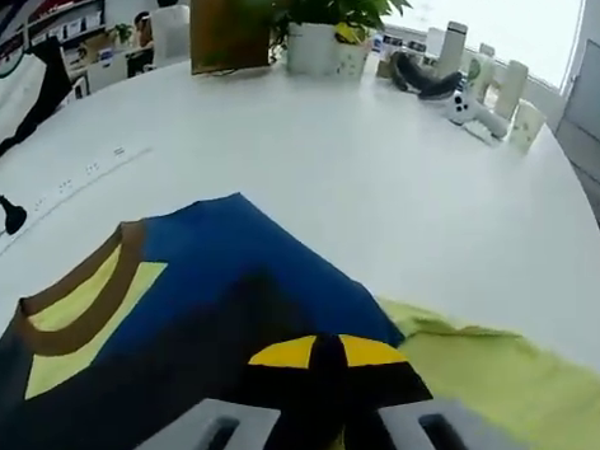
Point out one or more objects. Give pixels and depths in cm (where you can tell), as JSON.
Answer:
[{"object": "white table", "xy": [425, 207], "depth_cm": 22.0}, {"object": "yellow-green sheet", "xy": [512, 393], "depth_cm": 9.7}, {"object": "folded shirt", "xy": [187, 323], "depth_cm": 13.2}, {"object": "black cable", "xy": [15, 219]}]

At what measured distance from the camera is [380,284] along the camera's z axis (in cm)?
16.2

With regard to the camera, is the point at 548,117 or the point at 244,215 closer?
the point at 244,215

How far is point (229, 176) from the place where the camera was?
0.240 meters

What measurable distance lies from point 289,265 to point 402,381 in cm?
10.5

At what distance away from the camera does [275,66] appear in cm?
62.0

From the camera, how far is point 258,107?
0.374m

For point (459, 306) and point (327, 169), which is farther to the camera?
point (327, 169)

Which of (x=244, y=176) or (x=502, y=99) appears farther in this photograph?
(x=502, y=99)

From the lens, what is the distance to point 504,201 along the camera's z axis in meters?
0.236

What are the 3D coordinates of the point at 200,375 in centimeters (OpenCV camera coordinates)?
(-5.2, 7.5, 11.2)

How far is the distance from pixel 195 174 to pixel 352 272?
0.172 m

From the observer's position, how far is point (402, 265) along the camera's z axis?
17.4cm

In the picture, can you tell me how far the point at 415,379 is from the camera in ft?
0.217

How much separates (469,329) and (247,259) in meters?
0.144

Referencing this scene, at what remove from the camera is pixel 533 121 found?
13.57 inches

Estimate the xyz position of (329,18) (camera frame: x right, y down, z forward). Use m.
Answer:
(0.051, -0.457, 0.461)

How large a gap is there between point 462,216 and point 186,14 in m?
2.613
